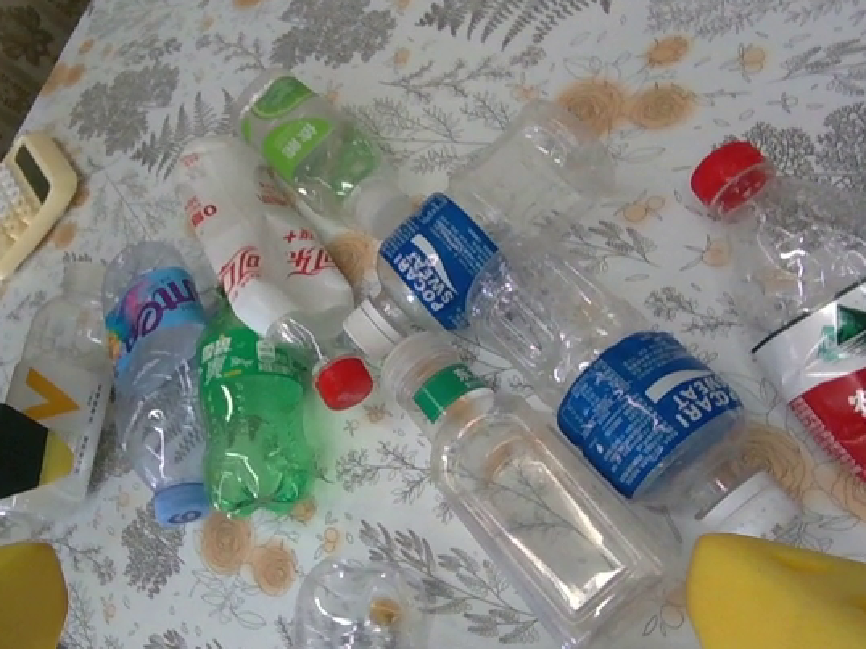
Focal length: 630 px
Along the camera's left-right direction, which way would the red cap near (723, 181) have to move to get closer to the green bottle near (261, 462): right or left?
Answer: left
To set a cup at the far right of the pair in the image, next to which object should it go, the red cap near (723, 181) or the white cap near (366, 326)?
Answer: the red cap
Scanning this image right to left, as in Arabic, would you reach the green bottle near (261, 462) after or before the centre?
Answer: after
